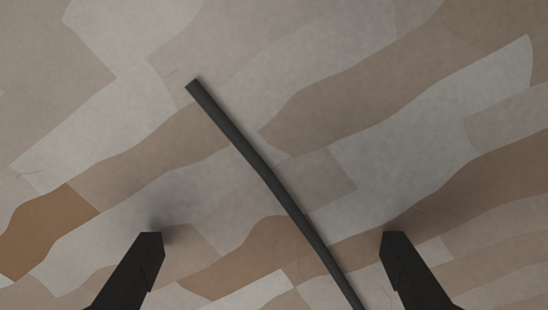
(1) How far back from the lens is the spot at (26, 224) (cm)? Round it. Leave out the unit.
Solution: 11
(2) How far back from the lens is the spot at (8, 242) (cm)? Round it. Leave out the unit.
Solution: 11
(3) How far back from the lens is the spot at (304, 223) (cm)? Round it. Leave out the unit.
Solution: 10
(4) How far back from the lens is the spot at (136, 220) (cm)? Round it. Leave out the unit.
Solution: 10
(5) How far back from the lens is the spot at (206, 190) (cm)? Round it. Leave out the unit.
Solution: 10
(6) How far back from the lens is the spot at (79, 50) (cm)? Round it. Leave out the unit.
Solution: 8
